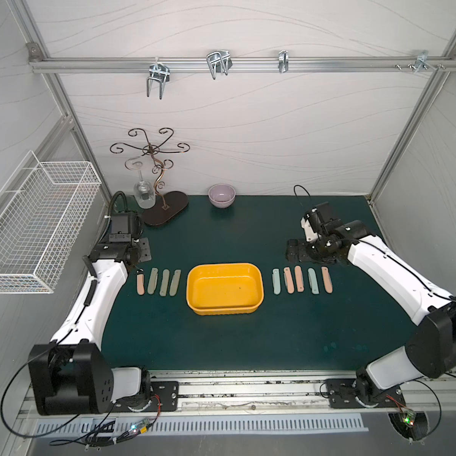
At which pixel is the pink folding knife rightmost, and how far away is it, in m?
(300, 281), 0.973 m
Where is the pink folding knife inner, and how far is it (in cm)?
(289, 281), 96.9 cm
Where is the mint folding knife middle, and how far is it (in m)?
(314, 285), 0.965 m
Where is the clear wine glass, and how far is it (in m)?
(145, 196), 0.946 m
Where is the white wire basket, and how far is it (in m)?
(23, 241), 0.696 m
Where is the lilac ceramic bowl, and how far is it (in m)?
(221, 195), 1.205 m
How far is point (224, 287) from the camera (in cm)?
96.2
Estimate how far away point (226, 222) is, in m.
1.210
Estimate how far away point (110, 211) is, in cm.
64.4
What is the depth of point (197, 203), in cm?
120.9
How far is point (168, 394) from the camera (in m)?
0.746
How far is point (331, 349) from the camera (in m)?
0.838
